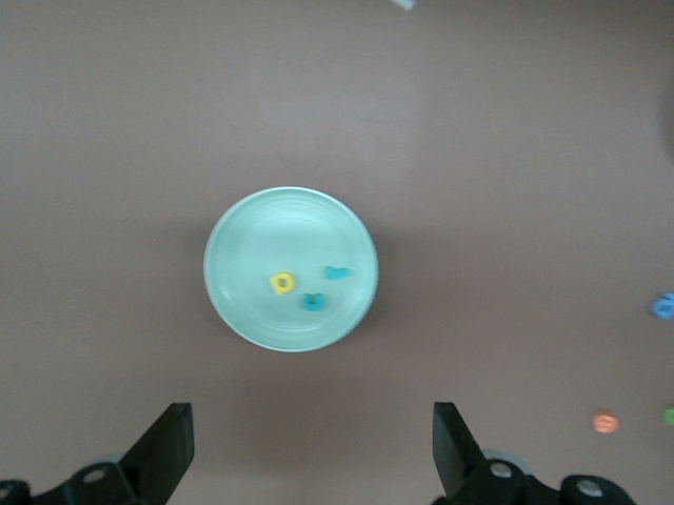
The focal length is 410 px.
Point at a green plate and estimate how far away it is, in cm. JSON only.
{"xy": [298, 231], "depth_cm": 48.5}
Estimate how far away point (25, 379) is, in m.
0.517
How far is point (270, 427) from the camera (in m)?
0.546
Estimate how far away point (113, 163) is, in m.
0.465
